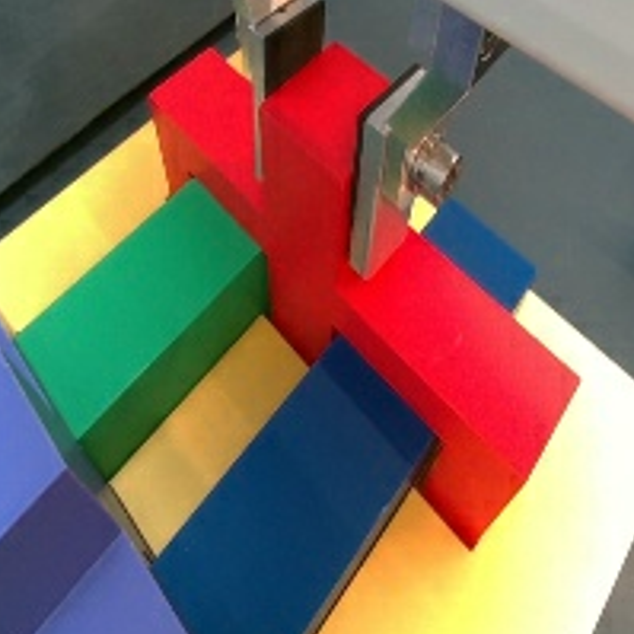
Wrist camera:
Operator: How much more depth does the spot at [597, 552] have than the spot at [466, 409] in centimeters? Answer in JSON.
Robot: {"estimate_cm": 2.9}
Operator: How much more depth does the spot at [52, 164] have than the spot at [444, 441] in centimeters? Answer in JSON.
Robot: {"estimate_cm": 15.5}
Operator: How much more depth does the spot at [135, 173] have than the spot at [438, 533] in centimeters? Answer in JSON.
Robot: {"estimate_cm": 5.8}
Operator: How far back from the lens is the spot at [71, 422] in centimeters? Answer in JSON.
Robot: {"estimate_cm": 14.3}
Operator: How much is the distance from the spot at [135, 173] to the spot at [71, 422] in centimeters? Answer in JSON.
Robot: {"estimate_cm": 10.5}
